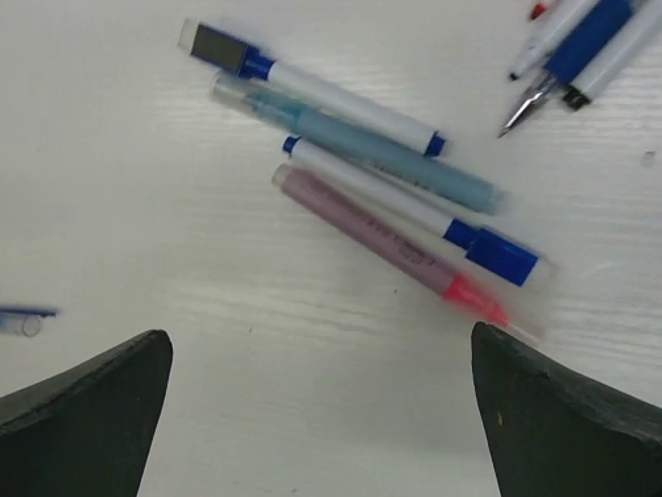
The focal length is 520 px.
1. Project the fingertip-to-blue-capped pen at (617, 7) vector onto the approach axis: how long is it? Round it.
9 cm
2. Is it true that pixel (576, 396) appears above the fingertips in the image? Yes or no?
no
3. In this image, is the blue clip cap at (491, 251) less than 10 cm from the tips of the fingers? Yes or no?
yes
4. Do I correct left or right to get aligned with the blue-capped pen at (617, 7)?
right
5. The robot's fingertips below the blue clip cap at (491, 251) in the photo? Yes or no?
yes
